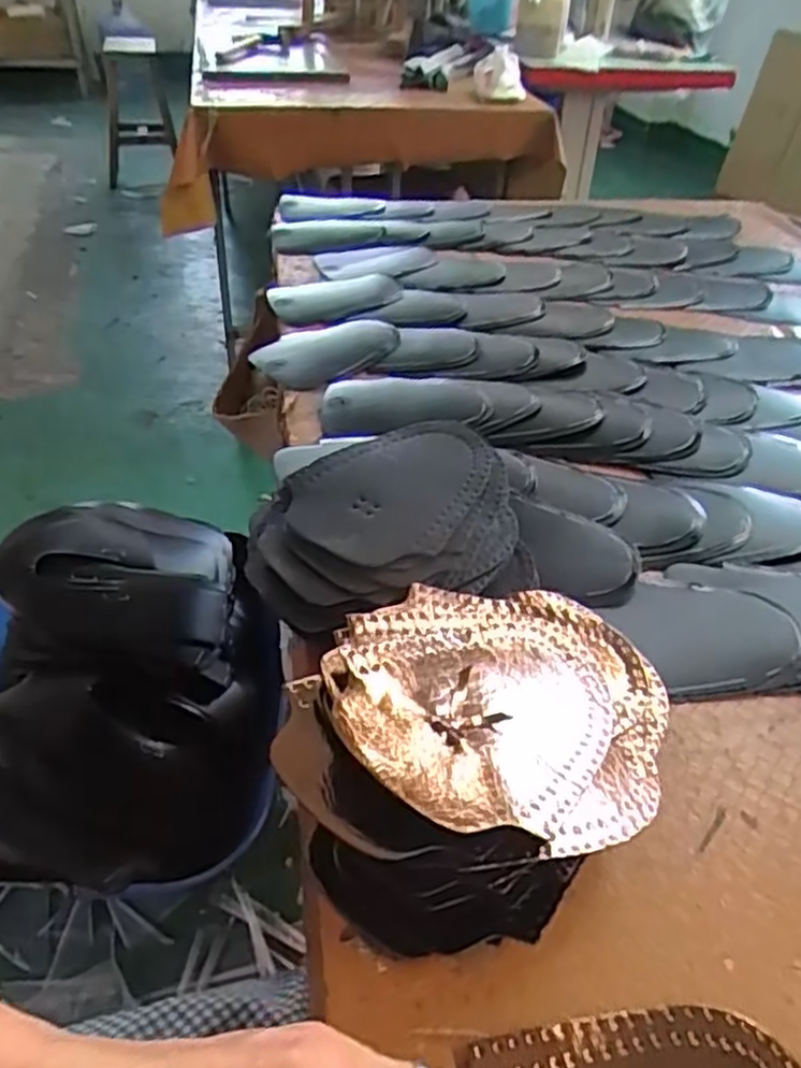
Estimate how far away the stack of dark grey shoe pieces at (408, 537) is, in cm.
45.6
